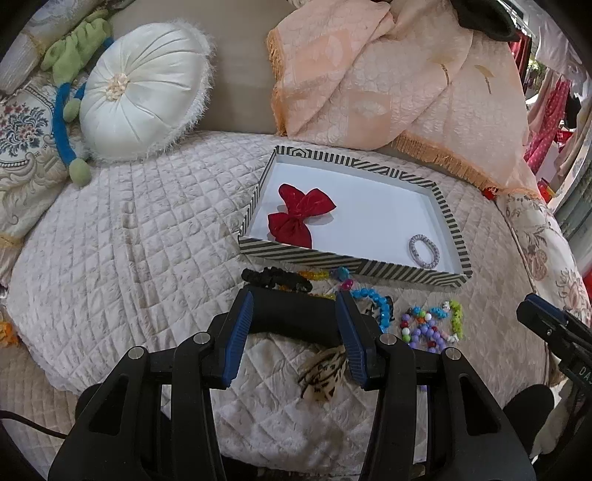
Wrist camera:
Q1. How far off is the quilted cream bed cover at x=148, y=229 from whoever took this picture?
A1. Roughly 29.3 cm

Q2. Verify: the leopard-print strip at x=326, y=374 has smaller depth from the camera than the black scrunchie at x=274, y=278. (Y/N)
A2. Y

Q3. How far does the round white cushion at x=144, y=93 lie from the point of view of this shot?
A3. Roughly 32.1 cm

